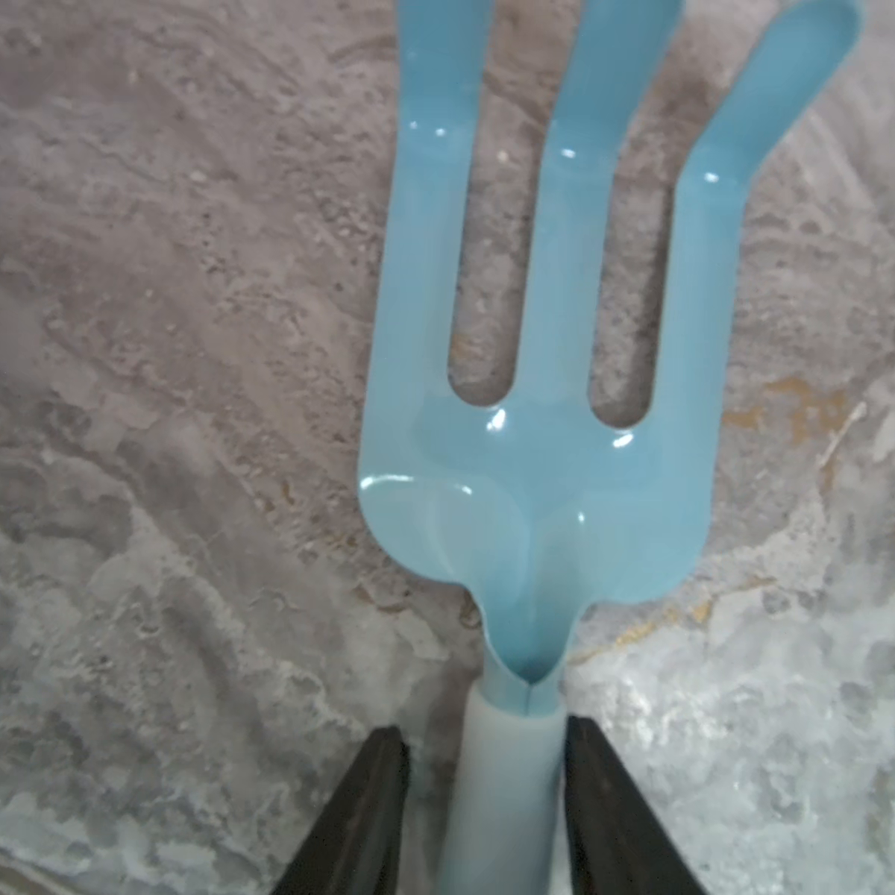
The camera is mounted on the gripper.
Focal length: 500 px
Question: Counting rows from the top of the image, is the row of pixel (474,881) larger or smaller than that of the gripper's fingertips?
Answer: larger

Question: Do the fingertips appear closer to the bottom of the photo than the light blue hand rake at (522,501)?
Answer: yes

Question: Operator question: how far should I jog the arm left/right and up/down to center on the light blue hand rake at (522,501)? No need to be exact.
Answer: right: 1 cm; up: 4 cm

